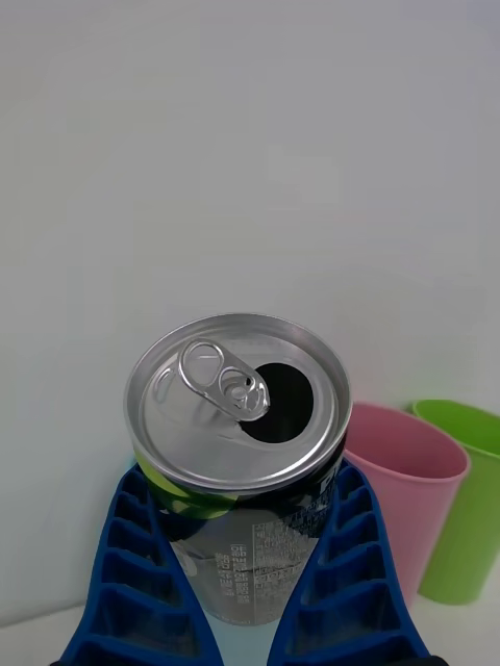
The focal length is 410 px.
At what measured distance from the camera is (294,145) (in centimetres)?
39.0

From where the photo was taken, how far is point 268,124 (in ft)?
1.22

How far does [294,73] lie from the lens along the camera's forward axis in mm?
372

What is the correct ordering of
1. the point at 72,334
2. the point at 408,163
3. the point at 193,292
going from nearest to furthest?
the point at 72,334 < the point at 193,292 < the point at 408,163

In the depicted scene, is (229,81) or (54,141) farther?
(229,81)

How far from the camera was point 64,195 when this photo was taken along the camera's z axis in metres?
0.31

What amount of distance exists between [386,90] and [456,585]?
0.59 m

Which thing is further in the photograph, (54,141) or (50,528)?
(50,528)

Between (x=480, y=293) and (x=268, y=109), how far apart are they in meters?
0.41

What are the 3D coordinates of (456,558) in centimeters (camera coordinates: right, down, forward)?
(25.6, 27.5, 49.9)

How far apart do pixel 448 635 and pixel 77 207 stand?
61.2 cm

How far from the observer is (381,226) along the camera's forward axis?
1.529 feet

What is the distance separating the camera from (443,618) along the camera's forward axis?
1.651ft

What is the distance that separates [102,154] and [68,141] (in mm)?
25

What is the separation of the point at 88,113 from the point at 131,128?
33 mm

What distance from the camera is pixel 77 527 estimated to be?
0.40m

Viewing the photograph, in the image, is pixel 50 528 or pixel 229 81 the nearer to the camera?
pixel 229 81

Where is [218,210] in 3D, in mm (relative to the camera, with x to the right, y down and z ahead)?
(-28, -114, 373)

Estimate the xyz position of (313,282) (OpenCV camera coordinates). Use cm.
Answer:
(7.0, -5.7, 44.4)

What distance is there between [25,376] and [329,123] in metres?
0.36

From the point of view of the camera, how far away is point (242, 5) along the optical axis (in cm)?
33.6

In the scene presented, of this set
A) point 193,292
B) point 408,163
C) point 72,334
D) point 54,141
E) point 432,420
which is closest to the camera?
point 54,141

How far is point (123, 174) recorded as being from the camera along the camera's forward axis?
1.079 ft
